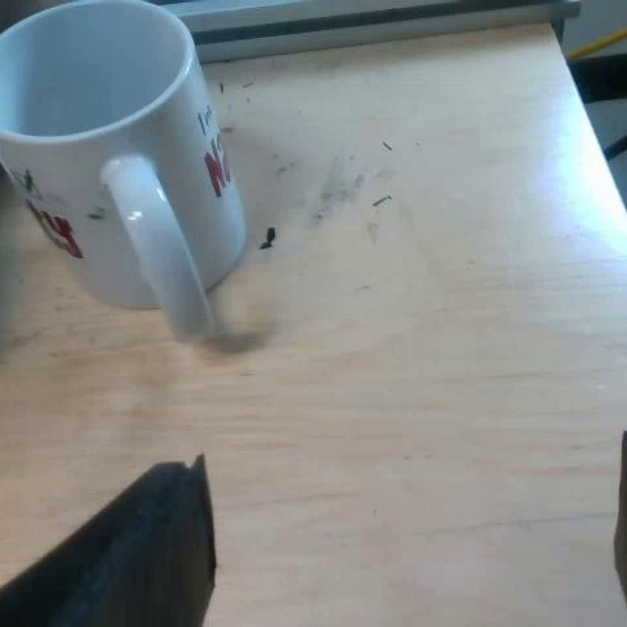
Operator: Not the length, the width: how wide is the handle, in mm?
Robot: 17 mm.
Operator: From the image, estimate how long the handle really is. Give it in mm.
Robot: 70 mm.
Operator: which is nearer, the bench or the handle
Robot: The handle.
